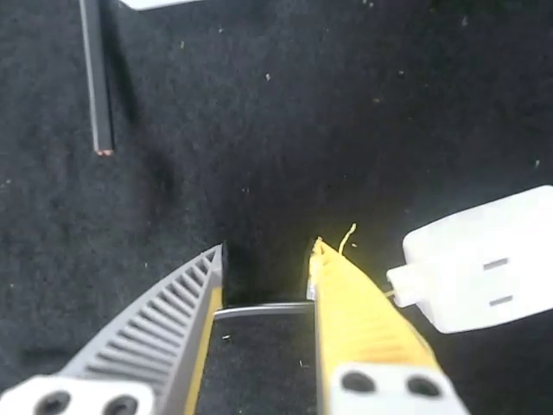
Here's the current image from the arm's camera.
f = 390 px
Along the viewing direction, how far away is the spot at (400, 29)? 11.2 cm.
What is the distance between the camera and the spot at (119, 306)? 12.7 cm.
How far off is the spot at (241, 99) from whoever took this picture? 11.3 cm.
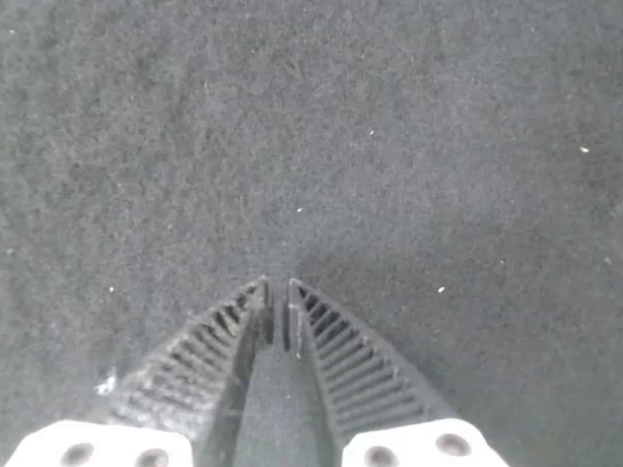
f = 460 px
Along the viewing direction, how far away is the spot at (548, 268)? 13.2 cm.
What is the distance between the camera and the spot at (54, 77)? 14.2 cm.
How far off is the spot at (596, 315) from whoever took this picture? 13.1 cm.
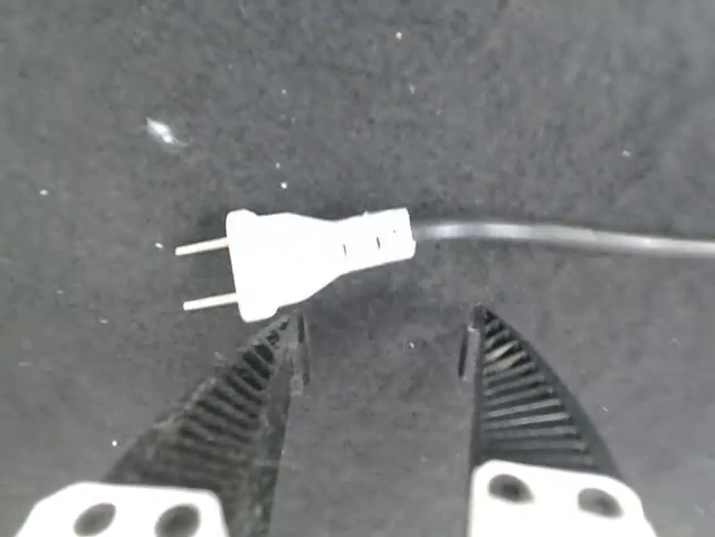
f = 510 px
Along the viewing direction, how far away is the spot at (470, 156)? 11.9 cm.
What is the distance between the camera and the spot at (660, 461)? 20.9 cm.
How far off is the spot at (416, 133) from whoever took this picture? 11.4 cm.
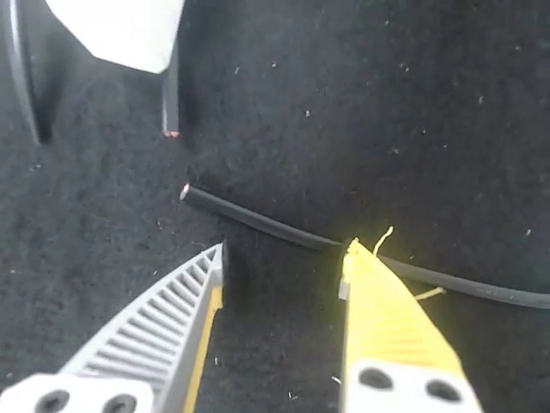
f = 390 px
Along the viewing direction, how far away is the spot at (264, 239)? 12.8 cm.
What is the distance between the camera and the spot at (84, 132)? 12.0 cm.
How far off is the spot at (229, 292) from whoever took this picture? 12.9 cm.
